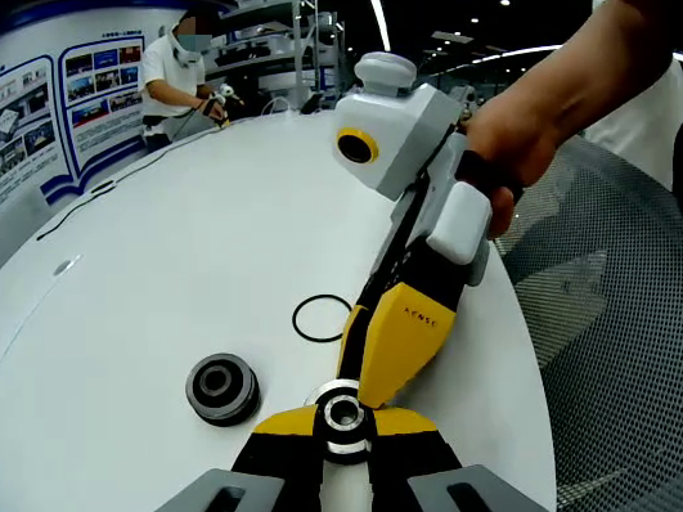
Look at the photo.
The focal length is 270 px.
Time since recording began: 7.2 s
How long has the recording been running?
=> It has been running for 7.2 seconds.
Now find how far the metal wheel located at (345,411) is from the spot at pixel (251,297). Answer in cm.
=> approx. 12.1 cm
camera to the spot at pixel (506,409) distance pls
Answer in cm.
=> approx. 12.2 cm
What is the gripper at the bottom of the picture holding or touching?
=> Its yellow-tipped fingers are holding a round metal and black part with a hole in the middle.
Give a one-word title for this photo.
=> Assembly
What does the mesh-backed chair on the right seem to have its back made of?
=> It seems to be made of woven mesh fabric.
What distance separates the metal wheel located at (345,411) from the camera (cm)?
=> approx. 12.3 cm
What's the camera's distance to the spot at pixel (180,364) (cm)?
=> approx. 15.4 cm
